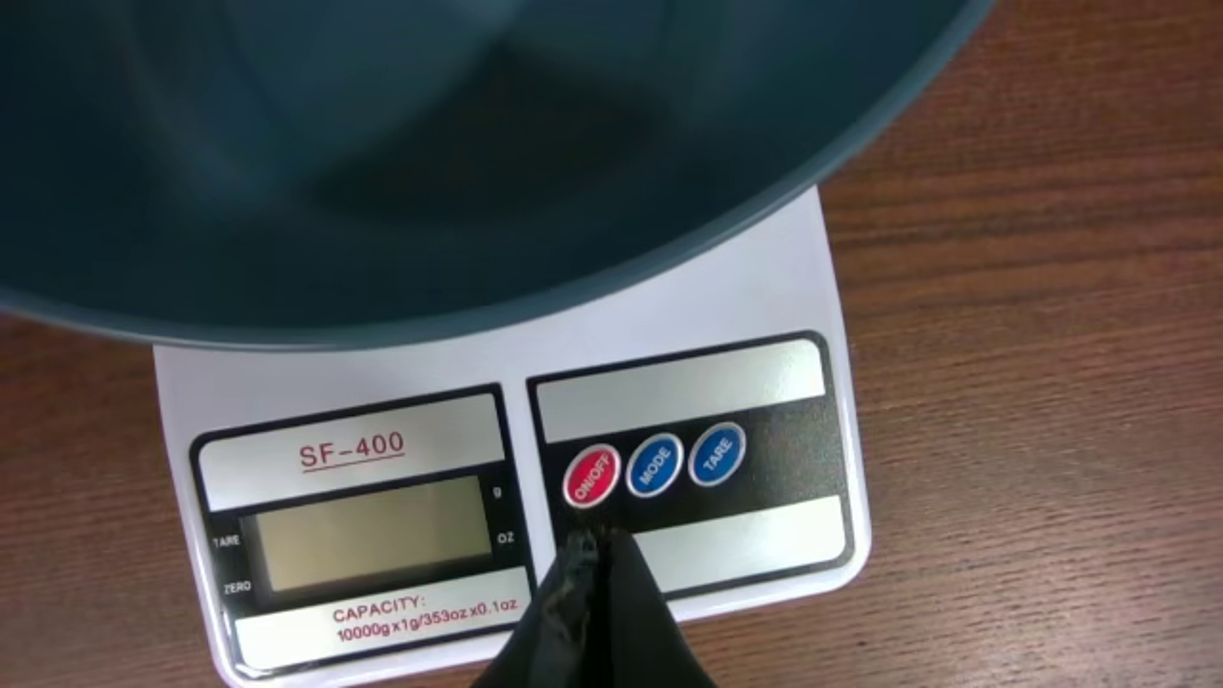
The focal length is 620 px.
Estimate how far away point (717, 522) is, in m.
0.142
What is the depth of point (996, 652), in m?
0.160
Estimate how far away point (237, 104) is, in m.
0.118
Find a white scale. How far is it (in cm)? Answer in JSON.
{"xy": [392, 471], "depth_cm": 13.7}
